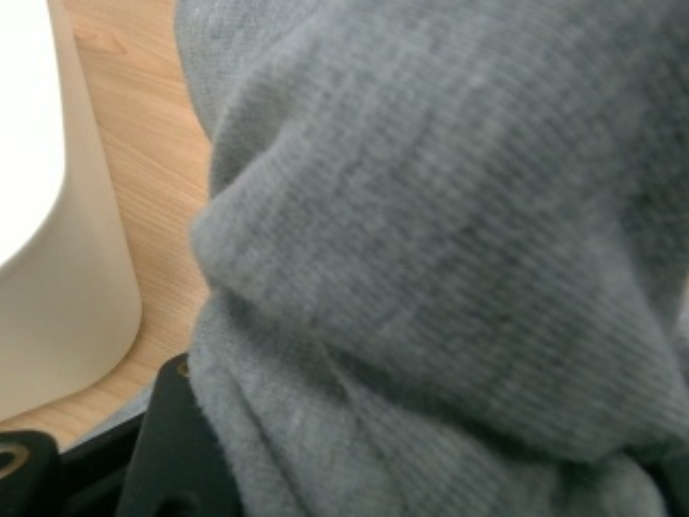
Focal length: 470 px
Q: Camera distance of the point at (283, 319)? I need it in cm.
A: 6.2cm from the camera.
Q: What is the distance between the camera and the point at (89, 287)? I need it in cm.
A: Close to 15.0cm.
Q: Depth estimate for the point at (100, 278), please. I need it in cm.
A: Roughly 15.4cm from the viewpoint.
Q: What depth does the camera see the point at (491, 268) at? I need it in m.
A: About 0.049m from the camera.
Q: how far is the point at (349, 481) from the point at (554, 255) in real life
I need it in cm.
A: It's about 3.8cm.
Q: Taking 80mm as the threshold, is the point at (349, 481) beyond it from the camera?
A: Nope.
